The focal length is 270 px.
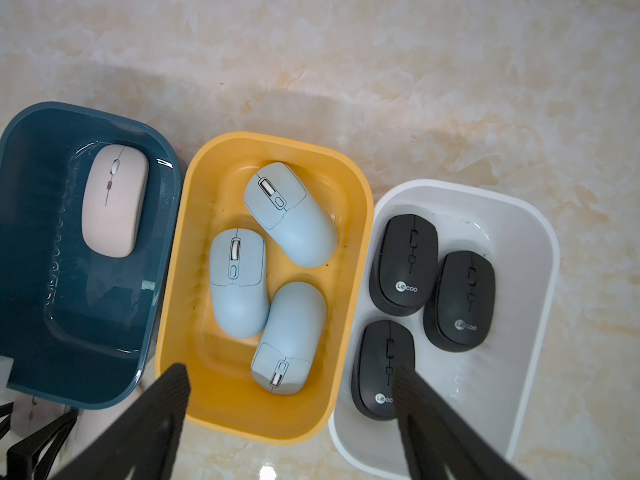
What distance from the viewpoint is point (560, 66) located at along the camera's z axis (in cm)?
30.5

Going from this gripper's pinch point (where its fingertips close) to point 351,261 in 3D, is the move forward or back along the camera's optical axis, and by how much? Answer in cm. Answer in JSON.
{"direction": "forward", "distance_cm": 15.7}

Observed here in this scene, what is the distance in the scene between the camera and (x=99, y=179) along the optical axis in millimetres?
235

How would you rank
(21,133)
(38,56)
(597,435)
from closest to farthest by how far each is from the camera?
(21,133)
(38,56)
(597,435)

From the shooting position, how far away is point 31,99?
25.8 centimetres

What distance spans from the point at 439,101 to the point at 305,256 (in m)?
0.210

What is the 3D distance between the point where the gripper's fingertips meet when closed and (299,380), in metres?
0.190

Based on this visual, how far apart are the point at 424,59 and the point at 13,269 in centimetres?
45.0

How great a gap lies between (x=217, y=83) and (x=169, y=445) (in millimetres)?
300

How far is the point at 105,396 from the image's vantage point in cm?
22.4

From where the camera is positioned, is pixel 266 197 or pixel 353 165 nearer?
pixel 353 165

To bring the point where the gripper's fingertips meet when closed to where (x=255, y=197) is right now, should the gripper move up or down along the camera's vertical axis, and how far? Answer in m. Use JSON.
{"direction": "up", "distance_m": 0.088}

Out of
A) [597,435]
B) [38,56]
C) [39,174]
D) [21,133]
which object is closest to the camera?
[21,133]

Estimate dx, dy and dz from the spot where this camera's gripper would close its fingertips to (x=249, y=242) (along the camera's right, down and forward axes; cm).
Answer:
(-6.2, -4.6, 16.7)

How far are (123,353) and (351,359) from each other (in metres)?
0.251

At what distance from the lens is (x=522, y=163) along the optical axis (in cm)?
30.9

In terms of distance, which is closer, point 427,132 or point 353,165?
point 353,165

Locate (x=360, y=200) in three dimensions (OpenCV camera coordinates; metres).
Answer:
(0.034, -0.033, 0.241)

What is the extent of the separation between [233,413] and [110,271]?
0.193 m

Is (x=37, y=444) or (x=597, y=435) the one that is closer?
(x=37, y=444)

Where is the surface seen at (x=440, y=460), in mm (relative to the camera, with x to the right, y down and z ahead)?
(34, 59, 83)

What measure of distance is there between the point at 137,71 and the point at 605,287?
55.2 centimetres

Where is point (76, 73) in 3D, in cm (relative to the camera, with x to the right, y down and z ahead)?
(-26.7, -17.0, 26.1)

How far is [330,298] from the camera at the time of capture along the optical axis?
29.4 cm

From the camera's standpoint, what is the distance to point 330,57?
285 mm

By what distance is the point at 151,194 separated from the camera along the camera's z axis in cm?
27.2

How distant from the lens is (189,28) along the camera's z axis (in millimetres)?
270
